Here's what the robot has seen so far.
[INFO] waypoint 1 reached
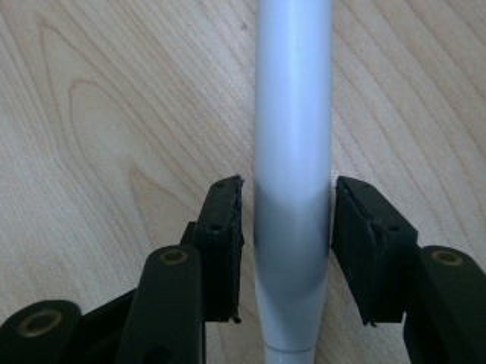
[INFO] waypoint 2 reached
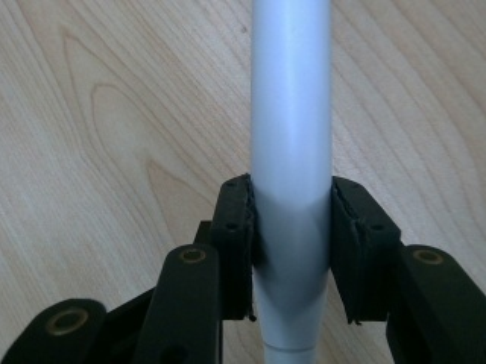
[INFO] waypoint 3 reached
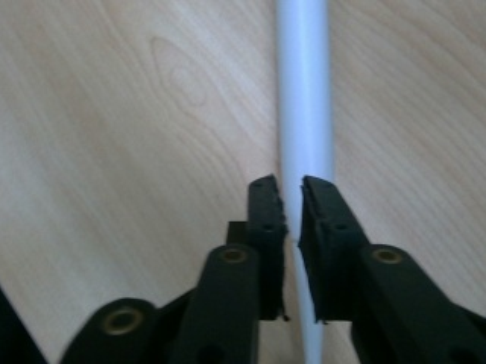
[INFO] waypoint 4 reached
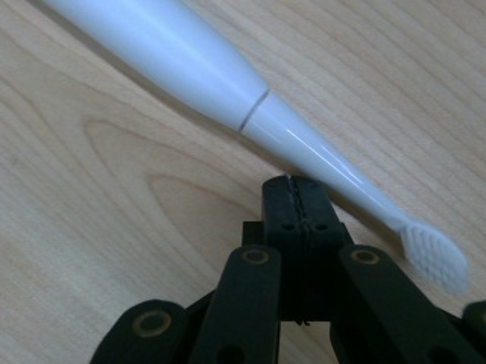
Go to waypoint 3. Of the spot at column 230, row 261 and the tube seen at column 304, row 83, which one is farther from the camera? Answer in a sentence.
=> The more distant is the tube seen at column 304, row 83.
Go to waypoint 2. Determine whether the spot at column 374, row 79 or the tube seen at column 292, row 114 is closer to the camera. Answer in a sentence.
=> That's the tube seen at column 292, row 114.
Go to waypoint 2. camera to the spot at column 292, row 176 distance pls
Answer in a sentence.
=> I'd say 87 millimeters.
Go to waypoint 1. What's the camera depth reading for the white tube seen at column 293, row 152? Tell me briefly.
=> Roughly 86 millimeters from the viewpoint.
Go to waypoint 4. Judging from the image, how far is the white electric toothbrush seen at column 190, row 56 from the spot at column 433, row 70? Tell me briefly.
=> About 84 millimeters, straight-line.
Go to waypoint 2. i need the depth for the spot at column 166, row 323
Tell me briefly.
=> About 53 millimeters from the camera.
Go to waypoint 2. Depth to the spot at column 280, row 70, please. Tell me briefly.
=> 86 millimeters, roughly.
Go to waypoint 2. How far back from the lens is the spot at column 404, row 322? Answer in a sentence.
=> It's 65 millimeters away.
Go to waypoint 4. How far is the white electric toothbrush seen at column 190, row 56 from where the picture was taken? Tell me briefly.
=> Around 103 millimeters.
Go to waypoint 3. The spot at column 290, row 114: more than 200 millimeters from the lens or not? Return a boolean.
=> False
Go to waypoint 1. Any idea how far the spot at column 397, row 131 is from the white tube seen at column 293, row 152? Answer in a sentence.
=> I'd say 52 millimeters.
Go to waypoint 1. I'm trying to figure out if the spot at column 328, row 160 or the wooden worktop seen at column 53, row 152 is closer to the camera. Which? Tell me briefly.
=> The spot at column 328, row 160, I think.
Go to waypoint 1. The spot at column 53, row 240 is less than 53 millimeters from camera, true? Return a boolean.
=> False
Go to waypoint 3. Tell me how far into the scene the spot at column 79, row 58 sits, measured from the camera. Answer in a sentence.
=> It's roughly 175 millimeters from the lens.
